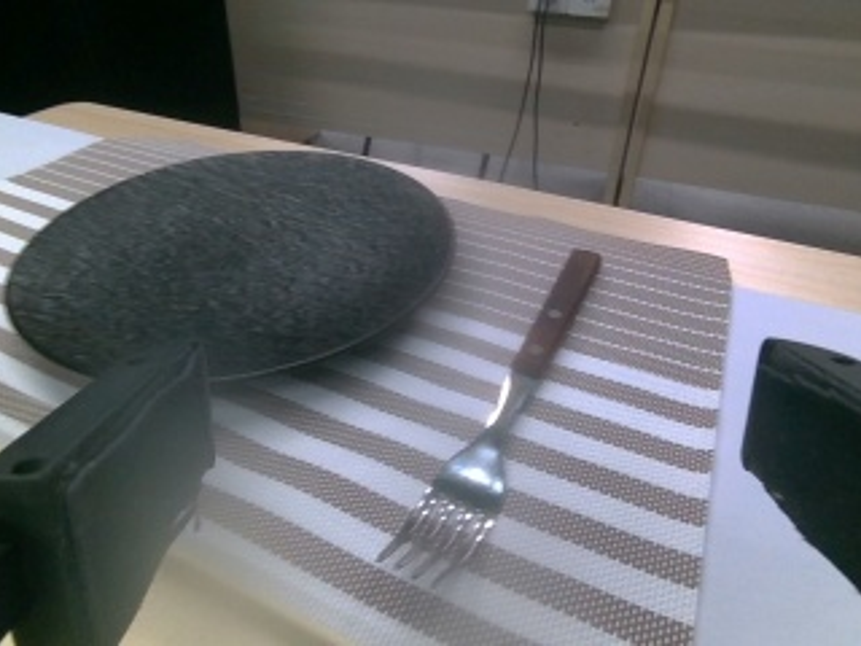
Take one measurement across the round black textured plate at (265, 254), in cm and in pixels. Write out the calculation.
True span ≈ 19.8 cm
Edge pixels: (13, 277), (451, 253)
Span in the image = sqrt((451 - 13)^2 + (277 - 253)^2) = 439 px
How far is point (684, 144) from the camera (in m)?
1.300
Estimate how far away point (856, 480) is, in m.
0.072
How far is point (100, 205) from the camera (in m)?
0.315
